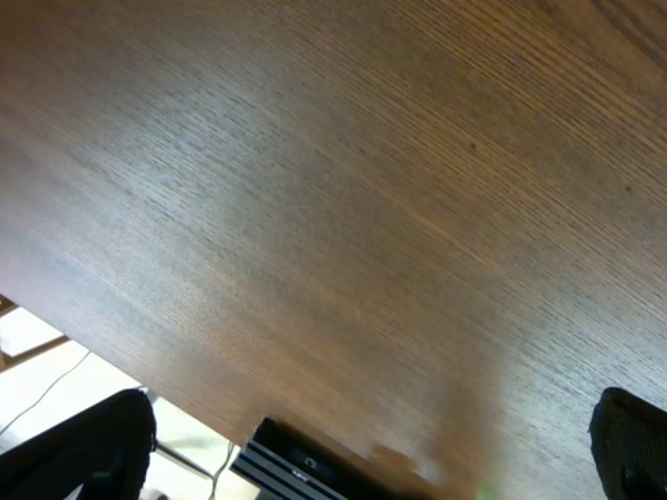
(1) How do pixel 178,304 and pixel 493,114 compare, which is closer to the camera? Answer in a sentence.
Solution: I'd say pixel 493,114.
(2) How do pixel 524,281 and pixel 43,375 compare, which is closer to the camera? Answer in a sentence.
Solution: I'd say pixel 524,281.
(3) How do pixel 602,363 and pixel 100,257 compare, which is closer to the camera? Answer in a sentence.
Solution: I'd say pixel 602,363.
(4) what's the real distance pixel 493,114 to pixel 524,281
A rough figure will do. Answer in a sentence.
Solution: They're about 8 cm apart.
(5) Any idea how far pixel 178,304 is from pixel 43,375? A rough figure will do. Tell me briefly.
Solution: Just about 180 cm.
